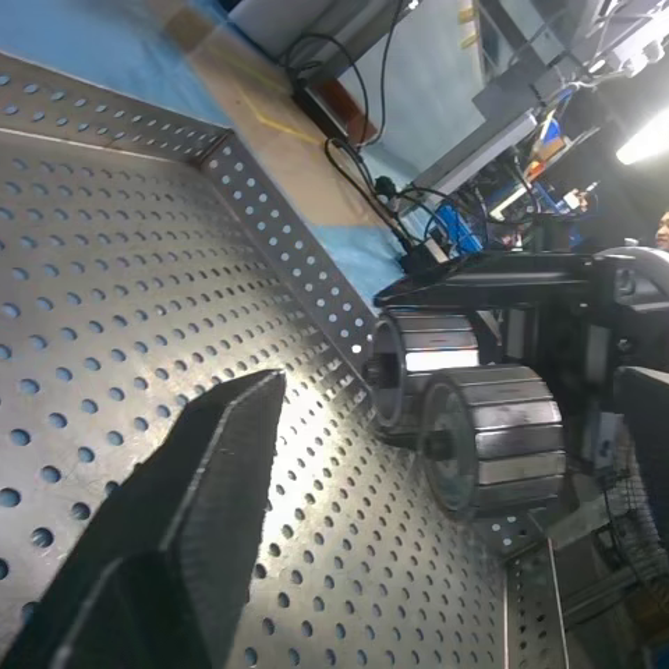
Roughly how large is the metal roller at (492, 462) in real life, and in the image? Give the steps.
Actual size ≈ 3.3 cm
Edges: (482, 366), (498, 514)
Size in the image = √((498 − 482)² + (514 − 366)²) = 149 px
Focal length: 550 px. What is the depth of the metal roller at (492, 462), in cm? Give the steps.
Depth = focal length × actual size ÷ size in the image = 550 × 3.3 ÷ 149 = 12.2 cm
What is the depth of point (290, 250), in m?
0.401
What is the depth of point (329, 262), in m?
0.399
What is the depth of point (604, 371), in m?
0.173
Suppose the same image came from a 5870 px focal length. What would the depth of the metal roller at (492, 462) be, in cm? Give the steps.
Depth = focal length × actual size ÷ size in the image = 5870 × 3.3 ÷ 149 = 130.0 cm
